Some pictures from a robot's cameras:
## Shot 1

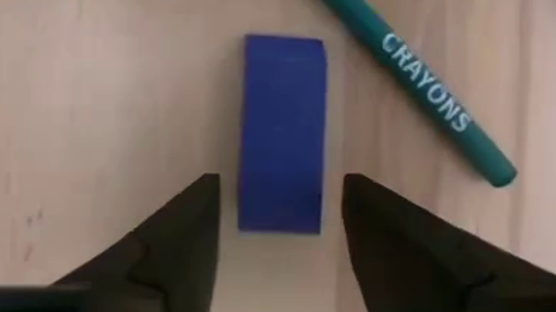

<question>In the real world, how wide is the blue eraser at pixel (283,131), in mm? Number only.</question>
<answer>20</answer>
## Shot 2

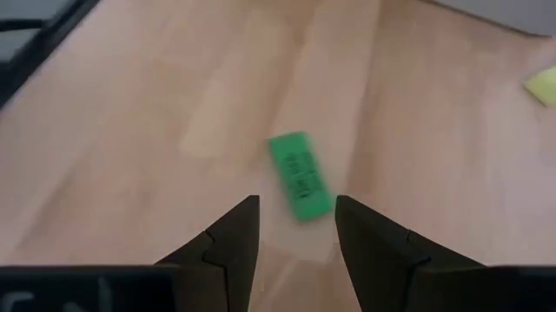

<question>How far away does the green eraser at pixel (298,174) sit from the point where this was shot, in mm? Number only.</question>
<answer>145</answer>
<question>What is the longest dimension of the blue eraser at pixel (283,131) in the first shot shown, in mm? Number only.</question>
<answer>48</answer>
